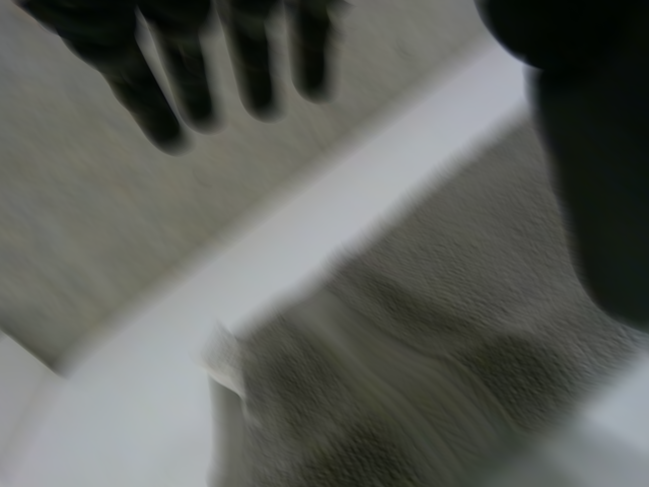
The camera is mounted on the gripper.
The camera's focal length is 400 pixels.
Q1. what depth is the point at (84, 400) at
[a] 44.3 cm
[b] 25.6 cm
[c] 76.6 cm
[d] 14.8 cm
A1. a

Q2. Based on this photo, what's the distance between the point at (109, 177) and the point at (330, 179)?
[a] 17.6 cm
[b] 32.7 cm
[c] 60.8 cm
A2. b

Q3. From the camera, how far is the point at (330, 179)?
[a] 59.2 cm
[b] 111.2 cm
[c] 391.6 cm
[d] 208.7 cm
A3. a

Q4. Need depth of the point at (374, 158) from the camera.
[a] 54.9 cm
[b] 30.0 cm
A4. a

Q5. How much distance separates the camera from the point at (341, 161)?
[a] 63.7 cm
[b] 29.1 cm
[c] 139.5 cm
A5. a

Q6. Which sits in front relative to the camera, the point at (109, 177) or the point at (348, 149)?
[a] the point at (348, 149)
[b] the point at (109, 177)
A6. b

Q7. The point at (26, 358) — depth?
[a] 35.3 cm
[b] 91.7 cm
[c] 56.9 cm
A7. c

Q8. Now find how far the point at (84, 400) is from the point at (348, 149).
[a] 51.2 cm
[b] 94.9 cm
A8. a

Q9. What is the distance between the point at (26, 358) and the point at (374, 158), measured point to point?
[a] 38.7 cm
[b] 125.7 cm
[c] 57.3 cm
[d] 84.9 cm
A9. c

